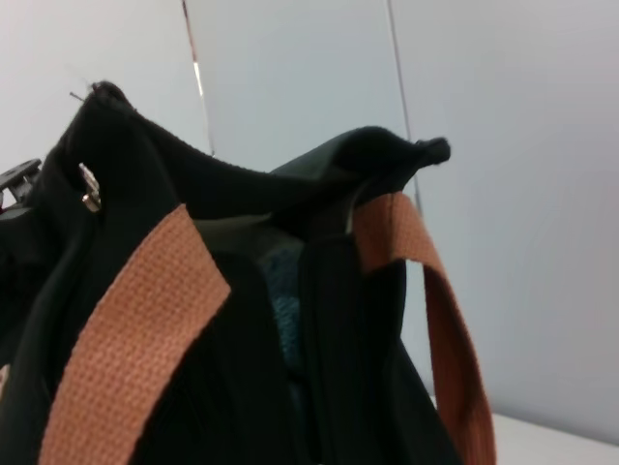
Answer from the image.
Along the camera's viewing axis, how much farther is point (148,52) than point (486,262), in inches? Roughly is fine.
Around 11 in.
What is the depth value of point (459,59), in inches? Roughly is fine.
Around 21 in.
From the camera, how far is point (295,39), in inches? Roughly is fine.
Around 28 in.
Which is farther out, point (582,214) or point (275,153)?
Point (275,153).
